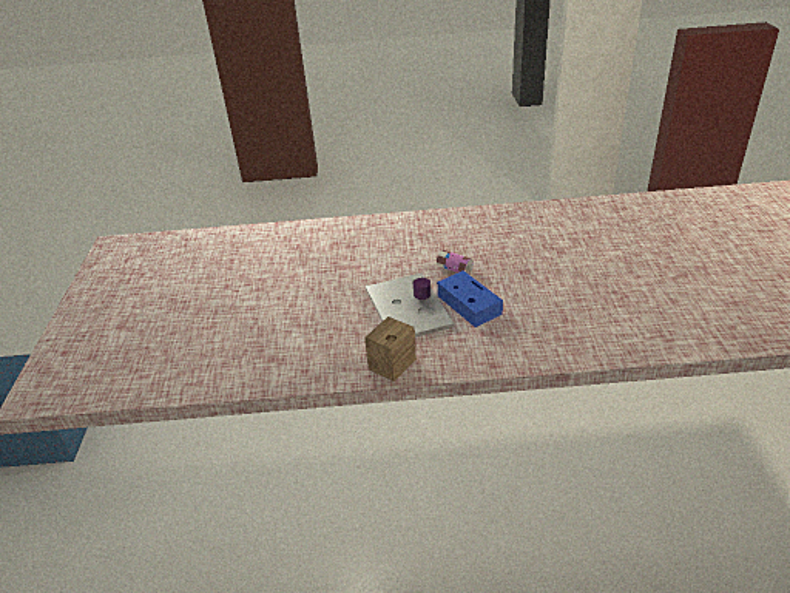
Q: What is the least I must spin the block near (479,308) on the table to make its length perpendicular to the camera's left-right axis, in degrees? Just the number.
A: 30
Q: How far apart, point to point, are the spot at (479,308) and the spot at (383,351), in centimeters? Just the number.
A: 20
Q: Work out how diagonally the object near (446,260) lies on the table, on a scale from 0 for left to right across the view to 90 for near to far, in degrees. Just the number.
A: 35
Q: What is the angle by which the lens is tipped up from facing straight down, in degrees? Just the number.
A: 53
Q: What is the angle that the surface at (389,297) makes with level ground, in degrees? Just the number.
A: 2
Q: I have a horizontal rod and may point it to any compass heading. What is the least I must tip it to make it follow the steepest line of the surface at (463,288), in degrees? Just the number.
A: 1
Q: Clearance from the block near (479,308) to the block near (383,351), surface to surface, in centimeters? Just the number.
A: 12
